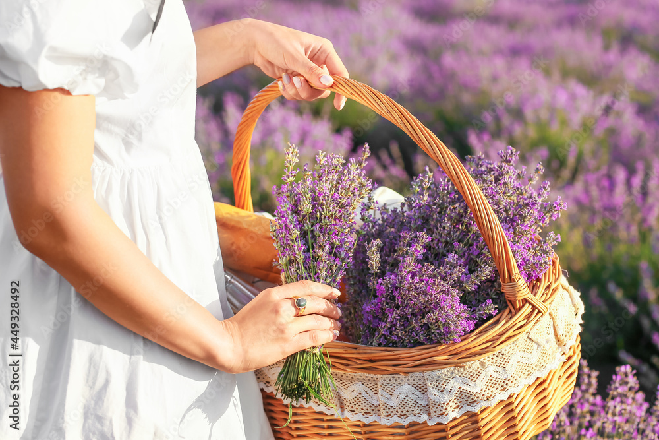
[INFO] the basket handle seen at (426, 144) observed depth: 86.6cm
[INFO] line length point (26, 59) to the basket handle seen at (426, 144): 46.6cm
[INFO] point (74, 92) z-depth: 65.3cm
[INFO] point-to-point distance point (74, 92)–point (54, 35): 5.3cm
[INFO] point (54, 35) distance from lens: 63.3cm
